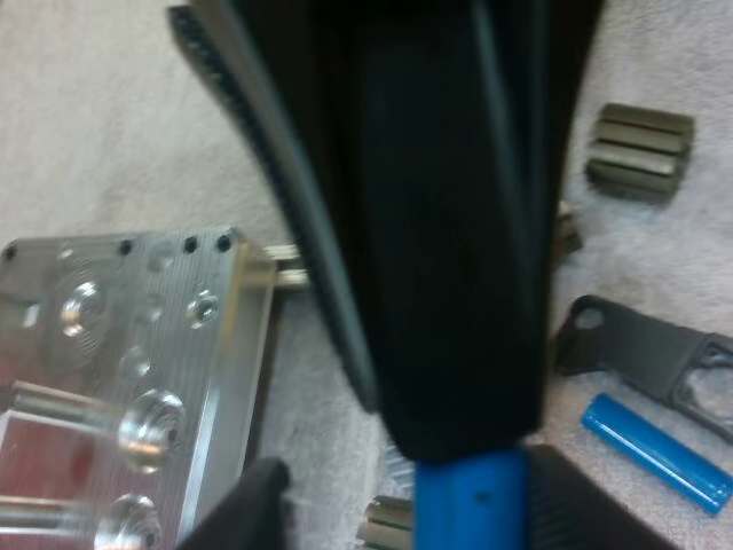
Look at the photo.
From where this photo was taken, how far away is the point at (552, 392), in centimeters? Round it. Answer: About 33 cm.
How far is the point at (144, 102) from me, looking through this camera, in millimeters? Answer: 509 mm from the camera.
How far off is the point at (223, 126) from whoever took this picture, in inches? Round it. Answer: The depth is 18 in.
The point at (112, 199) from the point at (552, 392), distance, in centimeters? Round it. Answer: It's about 33 cm.
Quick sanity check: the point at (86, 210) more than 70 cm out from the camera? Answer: no
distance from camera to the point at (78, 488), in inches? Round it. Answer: It's 14 in away.
